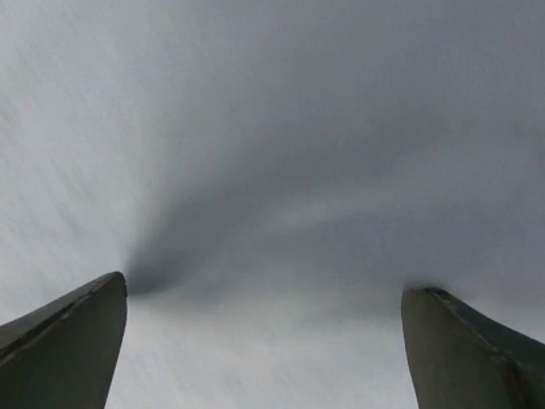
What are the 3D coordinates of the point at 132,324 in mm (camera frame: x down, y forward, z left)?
(41, 178, 48)

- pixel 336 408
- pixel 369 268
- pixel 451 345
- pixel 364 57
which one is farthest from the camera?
pixel 336 408

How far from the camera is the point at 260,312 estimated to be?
0.541ft

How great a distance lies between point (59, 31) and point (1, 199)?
2.32 inches

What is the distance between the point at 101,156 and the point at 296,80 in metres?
0.060

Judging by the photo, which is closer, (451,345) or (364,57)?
(451,345)

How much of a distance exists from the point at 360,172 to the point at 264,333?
65 mm

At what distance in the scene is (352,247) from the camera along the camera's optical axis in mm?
148

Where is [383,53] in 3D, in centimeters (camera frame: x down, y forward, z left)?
(-3.5, 12.2, -2.6)

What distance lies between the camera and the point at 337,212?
0.471 feet

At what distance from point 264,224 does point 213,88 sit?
4.0 centimetres

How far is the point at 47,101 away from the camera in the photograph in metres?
0.143

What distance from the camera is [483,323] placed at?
0.102 meters

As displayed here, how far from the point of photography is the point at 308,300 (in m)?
0.159

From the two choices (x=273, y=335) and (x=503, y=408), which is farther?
(x=273, y=335)

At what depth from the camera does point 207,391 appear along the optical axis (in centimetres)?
18.7

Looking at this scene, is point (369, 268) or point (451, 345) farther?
point (369, 268)

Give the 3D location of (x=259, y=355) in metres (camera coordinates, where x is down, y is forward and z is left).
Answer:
(0.050, 0.174, 0.004)

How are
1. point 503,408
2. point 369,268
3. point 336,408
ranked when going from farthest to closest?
point 336,408 → point 369,268 → point 503,408

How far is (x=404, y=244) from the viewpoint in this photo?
144 mm

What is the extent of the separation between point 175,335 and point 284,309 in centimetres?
4.1

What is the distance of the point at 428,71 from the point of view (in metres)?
0.122

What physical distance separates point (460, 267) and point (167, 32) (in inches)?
3.90
